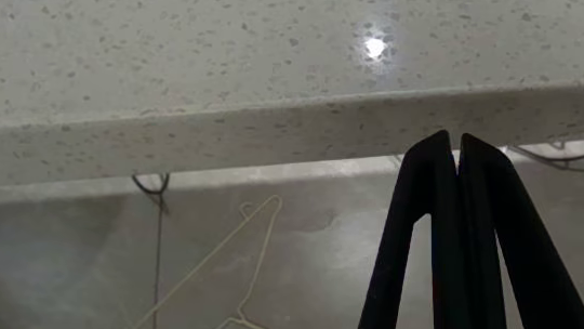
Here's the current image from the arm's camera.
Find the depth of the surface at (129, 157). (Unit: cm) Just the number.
28.3

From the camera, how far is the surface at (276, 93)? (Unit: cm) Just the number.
27.4

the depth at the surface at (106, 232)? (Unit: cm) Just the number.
122.0

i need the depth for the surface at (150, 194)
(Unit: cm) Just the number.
124.3

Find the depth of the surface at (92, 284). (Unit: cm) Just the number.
118.0

